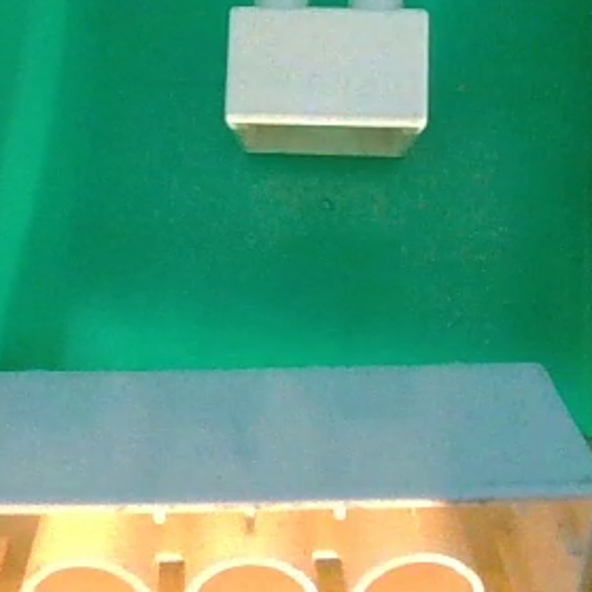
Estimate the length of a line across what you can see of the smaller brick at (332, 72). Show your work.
Real size ≈ 3.2 cm
Opposite edges: (228, 72), (427, 72)
Apparent size = 427 - 228 = 199 px
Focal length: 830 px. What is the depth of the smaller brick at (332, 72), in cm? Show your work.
Depth = focal length * real size / apparent size = 830 * 3.2 / 199 = 13.3 cm
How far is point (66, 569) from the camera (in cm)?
7.6
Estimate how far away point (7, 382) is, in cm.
8.8
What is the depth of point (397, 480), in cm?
7.4
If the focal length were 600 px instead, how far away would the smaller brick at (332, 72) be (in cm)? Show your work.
Depth = focal length * real size / apparent size = 600 * 3.2 / 199 = 9.6 cm
